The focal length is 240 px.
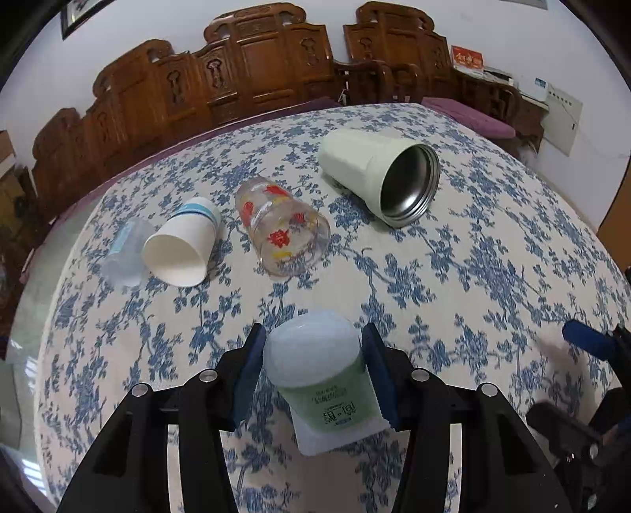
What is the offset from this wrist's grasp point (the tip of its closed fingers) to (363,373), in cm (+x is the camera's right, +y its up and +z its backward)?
(2.4, -1.7, 2.0)

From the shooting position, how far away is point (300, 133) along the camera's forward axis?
45.9cm

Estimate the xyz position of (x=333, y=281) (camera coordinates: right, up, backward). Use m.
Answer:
(0.017, -0.012, -0.215)

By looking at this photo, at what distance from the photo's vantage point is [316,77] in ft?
3.18

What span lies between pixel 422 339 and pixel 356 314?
58mm

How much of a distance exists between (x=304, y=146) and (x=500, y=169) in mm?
372

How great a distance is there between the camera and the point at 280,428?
0.14m

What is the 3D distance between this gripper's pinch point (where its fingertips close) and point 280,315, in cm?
7.5

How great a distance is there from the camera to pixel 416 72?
0.57 m

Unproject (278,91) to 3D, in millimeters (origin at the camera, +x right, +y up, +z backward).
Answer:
(-187, 896, -980)

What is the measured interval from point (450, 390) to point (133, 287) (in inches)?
12.91

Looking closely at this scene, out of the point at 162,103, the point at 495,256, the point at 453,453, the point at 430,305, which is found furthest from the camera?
the point at 162,103

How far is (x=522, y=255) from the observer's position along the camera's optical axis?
20.4 centimetres

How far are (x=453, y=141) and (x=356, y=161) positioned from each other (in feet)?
1.11

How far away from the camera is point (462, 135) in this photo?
0.42 metres

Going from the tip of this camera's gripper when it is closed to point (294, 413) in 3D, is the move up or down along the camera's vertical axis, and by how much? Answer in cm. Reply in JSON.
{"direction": "down", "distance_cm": 6.7}

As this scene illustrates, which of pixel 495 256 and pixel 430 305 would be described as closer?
pixel 430 305

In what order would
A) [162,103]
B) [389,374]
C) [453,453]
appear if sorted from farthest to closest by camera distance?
[162,103] > [453,453] > [389,374]

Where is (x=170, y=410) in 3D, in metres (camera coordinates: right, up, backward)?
(-0.050, -0.050, -0.062)

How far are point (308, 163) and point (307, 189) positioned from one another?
0.07 m

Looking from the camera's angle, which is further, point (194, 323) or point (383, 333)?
point (194, 323)

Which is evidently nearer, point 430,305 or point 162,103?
point 430,305

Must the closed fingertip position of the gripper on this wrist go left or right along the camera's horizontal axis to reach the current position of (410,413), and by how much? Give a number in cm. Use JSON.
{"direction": "right", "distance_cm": 3.1}

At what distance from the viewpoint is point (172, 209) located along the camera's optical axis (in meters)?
0.33

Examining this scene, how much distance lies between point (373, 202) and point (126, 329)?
0.963 ft

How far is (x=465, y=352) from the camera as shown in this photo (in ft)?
0.51

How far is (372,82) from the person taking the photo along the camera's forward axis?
0.66 metres
